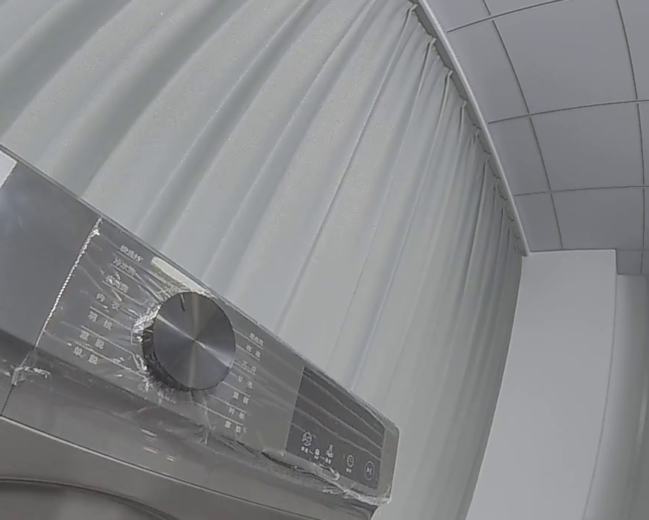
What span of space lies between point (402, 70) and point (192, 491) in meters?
1.887

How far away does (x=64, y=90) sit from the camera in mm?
676

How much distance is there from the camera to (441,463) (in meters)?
1.709

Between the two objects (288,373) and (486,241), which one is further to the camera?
(486,241)

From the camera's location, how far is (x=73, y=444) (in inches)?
6.43

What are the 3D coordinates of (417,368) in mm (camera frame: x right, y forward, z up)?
(392, 1557, -428)

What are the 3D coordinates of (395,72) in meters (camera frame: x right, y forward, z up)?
(0.309, 1.695, 0.815)

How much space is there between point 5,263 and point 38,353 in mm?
48

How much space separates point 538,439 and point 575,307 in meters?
1.023

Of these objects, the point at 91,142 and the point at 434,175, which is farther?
the point at 434,175

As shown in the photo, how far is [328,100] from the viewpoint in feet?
4.253

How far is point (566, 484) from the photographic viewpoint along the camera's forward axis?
1866 millimetres

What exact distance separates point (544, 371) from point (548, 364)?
0.207ft

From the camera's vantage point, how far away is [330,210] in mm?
1223

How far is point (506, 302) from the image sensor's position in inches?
104.80

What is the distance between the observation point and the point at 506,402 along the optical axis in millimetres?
2381

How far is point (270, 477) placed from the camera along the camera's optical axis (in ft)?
0.844

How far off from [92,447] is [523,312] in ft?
10.071

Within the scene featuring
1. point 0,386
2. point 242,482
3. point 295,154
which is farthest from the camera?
point 295,154

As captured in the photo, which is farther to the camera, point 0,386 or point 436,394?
point 436,394

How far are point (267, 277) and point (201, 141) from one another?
0.363m

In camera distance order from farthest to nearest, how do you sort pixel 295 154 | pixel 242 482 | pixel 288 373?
pixel 295 154
pixel 288 373
pixel 242 482

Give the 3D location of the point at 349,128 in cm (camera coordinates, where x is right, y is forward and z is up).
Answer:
(8.8, 136.4, 44.8)
